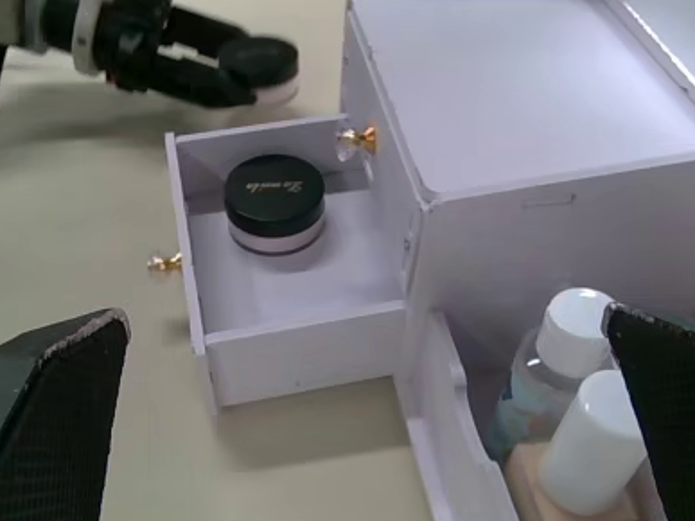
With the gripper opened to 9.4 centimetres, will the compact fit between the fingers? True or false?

true

